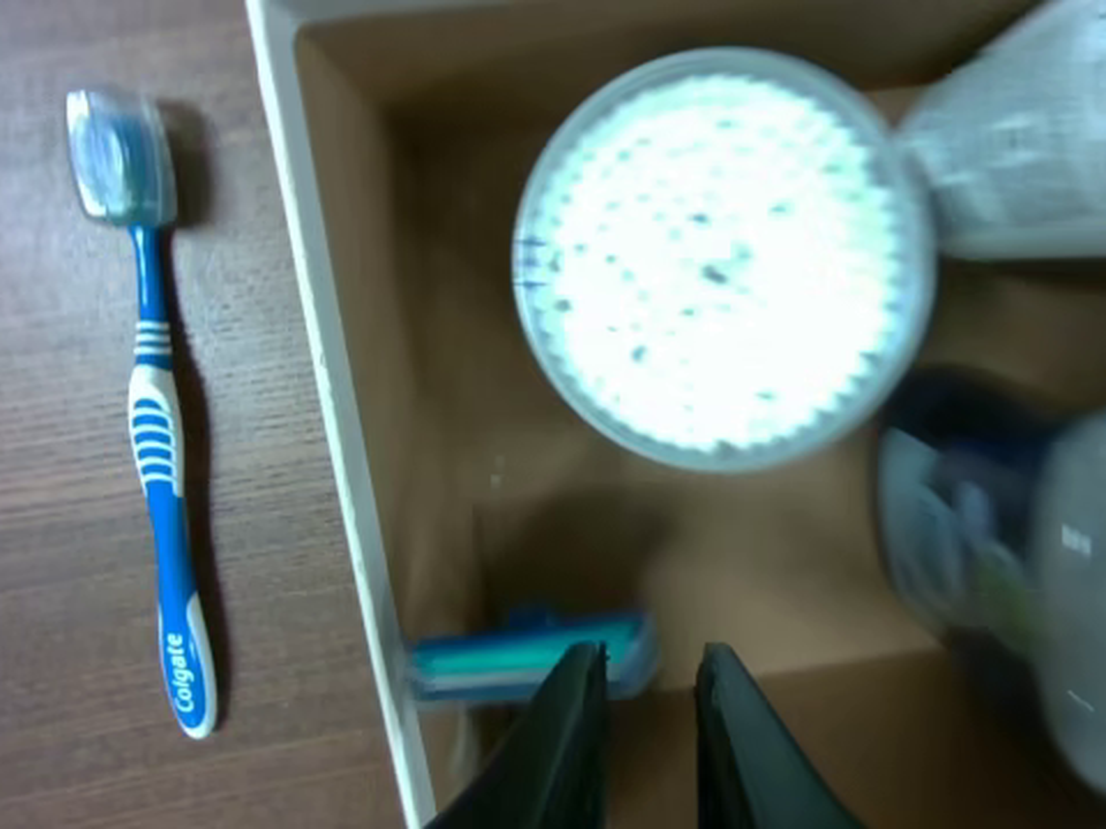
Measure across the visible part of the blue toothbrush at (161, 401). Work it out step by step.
Real span ≈ 18.4 cm
Endpoints: (109, 89), (214, 719)
Span in the image = √((214 − 109)² + (719 − 89)²) = 639 px
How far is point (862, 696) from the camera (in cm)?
23.5
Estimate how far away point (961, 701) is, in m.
0.224
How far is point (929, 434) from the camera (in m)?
0.200
